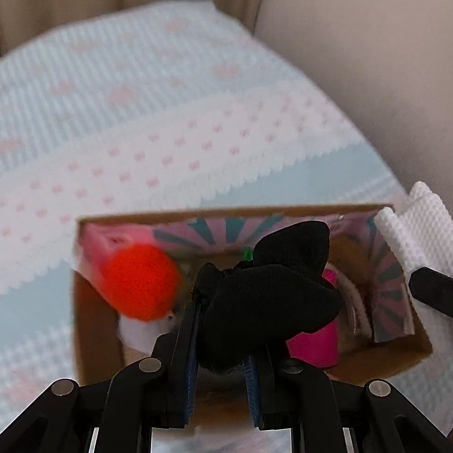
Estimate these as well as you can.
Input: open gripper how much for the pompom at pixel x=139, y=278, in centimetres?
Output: It measures about 6.9 cm.
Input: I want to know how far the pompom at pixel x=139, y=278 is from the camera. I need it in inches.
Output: 9.5 in or so.
